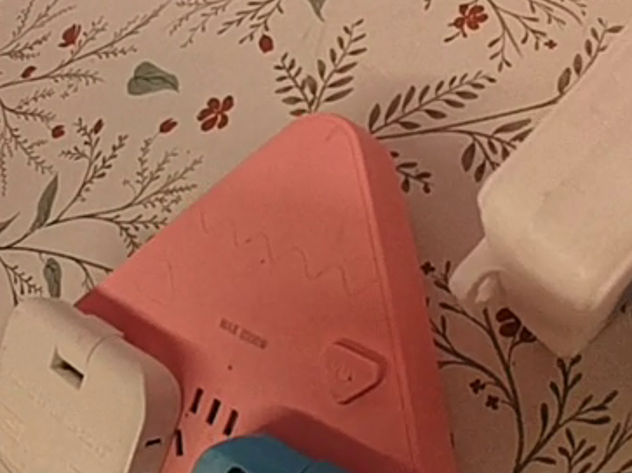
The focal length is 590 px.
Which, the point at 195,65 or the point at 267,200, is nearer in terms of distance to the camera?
the point at 267,200

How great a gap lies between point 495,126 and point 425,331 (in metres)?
0.081

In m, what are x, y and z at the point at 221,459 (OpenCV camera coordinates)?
(-0.022, 0.053, 0.133)

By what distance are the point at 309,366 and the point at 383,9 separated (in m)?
0.148

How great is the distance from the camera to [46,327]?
6.47 inches

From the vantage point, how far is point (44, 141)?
272mm

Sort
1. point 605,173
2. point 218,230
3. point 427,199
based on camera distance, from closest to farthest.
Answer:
point 605,173 < point 218,230 < point 427,199

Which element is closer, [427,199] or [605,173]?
[605,173]

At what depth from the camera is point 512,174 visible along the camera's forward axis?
0.103 metres

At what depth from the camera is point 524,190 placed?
100 millimetres

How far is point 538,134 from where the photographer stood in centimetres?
10.3

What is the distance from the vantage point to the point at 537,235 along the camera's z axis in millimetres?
98

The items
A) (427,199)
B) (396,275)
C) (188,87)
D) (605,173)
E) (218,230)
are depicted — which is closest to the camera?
(605,173)

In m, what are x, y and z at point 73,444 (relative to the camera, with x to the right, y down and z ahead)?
(-0.069, 0.060, 0.154)

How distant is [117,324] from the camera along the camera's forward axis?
0.571 feet

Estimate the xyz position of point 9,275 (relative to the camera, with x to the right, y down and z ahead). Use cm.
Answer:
(-14.2, 1.9, 25.0)

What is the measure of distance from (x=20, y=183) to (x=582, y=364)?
0.844 feet

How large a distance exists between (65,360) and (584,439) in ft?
0.497

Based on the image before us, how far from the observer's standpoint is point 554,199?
97 mm

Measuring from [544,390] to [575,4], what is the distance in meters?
0.137

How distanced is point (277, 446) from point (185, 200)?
11.9 centimetres

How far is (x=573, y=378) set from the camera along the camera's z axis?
0.157 meters

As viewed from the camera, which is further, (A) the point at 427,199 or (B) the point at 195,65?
(B) the point at 195,65
